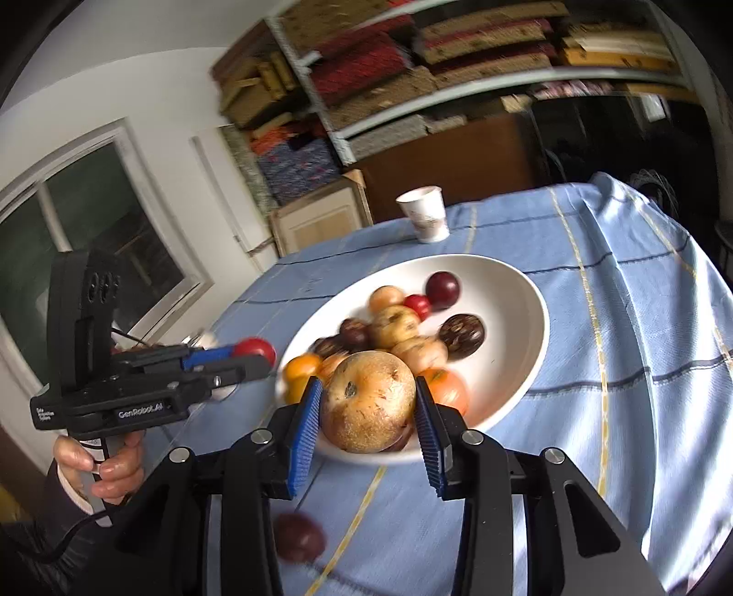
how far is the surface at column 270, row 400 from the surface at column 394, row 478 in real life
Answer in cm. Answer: 18.3 centimetres
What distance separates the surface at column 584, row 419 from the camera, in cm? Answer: 13.8 centimetres
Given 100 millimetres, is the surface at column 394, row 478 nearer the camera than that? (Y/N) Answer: N
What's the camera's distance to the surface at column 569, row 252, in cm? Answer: 28.2 centimetres
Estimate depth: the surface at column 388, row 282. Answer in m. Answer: 0.354 metres
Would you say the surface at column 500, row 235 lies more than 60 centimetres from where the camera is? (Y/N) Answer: N
